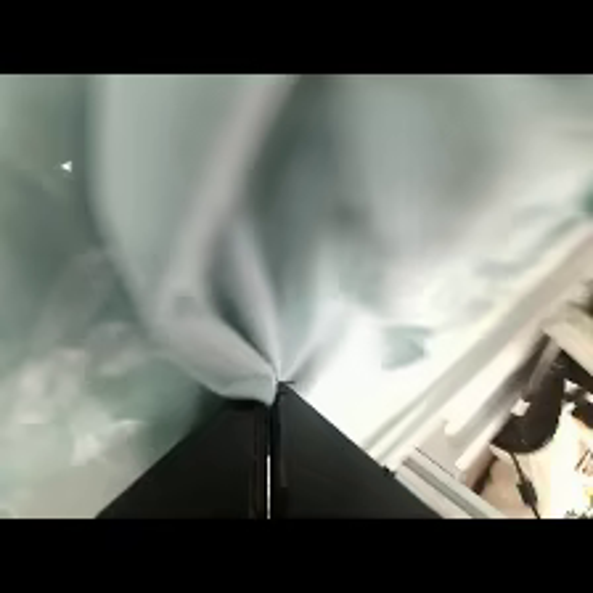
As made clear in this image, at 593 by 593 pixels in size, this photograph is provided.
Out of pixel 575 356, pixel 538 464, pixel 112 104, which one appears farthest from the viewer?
pixel 538 464

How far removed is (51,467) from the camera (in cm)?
15.1

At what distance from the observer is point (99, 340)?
138 millimetres

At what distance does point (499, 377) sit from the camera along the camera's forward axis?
1.542 feet

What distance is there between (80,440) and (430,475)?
0.223 m

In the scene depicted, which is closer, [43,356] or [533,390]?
[43,356]

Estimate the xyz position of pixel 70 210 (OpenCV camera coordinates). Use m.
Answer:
(-0.037, -0.017, 0.115)

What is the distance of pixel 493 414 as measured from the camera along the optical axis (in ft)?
1.648

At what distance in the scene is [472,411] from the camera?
476mm

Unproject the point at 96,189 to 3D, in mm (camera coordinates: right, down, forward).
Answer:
(-33, -22, 116)

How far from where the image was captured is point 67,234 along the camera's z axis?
0.118m

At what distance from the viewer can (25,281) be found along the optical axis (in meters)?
0.117

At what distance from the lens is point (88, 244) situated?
0.122 meters

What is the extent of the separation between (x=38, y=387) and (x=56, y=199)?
4.4 cm

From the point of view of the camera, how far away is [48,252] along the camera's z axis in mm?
117

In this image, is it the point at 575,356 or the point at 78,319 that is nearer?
the point at 78,319

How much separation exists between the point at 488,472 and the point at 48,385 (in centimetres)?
68.8

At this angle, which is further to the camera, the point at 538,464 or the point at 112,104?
the point at 538,464

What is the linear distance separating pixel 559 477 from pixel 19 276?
0.673 m

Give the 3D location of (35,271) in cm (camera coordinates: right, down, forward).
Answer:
(-4.4, -0.7, 11.8)

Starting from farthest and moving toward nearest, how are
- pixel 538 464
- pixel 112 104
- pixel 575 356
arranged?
pixel 538 464
pixel 575 356
pixel 112 104

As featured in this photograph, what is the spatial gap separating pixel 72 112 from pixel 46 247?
2.6cm
